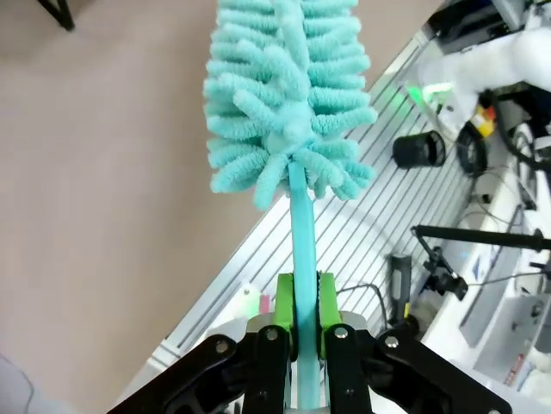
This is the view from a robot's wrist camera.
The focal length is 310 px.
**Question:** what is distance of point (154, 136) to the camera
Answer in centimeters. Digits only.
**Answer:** 36.9

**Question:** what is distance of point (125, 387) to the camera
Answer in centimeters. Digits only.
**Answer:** 36.6

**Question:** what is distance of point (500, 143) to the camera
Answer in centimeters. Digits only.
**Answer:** 79.1

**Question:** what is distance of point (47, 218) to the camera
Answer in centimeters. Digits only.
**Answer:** 32.1

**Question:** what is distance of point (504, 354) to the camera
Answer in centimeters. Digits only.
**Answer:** 63.3

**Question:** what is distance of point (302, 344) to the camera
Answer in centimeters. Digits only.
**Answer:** 12.8

